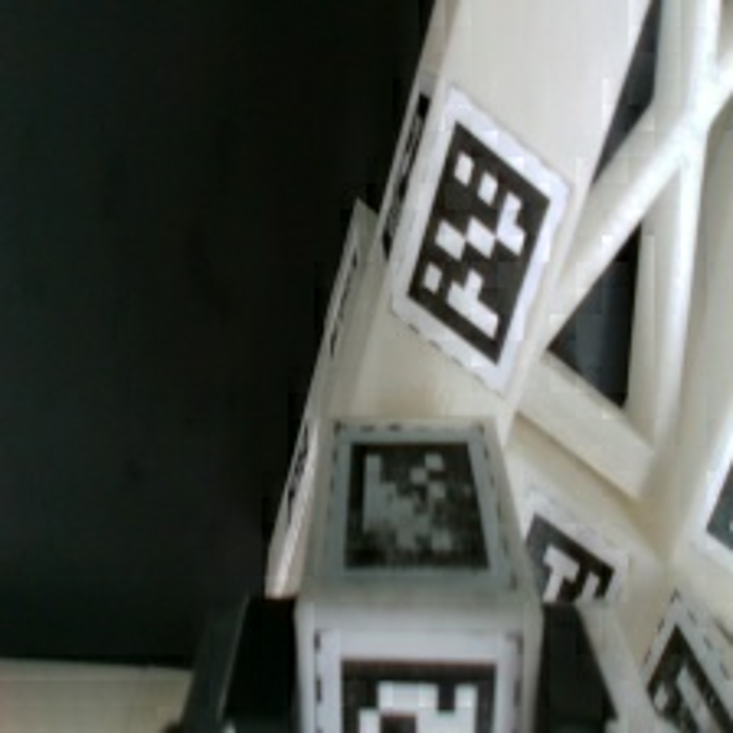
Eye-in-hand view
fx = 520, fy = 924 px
how far away is the surface at (580, 364) from the camera in this shot
Report lengths in cm. 20.7 centimeters.
Is the distance from the camera to the surface at (80, 420) greater than the distance to the surface at (682, 197)? Yep.
What is the distance between the camera and the surface at (489, 50)? Report lengths in cm. 8.9 centimeters.
Taking 44 centimeters as the threshold, is the surface at (37, 521) beyond it from the camera? Nope.
Would the surface at (266, 243) be farther from the viewpoint than the surface at (626, 574)? Yep.
